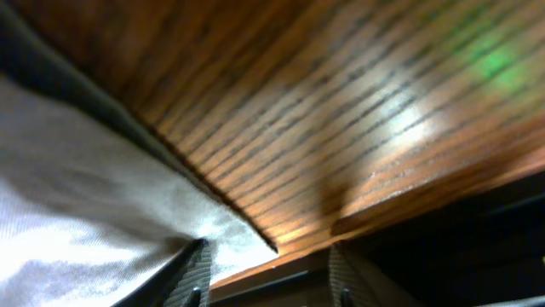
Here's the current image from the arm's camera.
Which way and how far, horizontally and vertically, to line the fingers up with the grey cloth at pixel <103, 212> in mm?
42 mm to the left, then 28 mm up
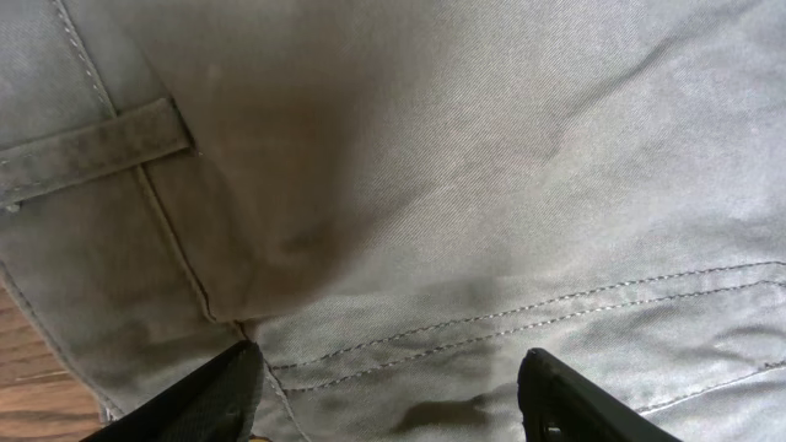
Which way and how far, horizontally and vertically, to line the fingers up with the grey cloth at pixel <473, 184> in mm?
21 mm to the right, then 36 mm up
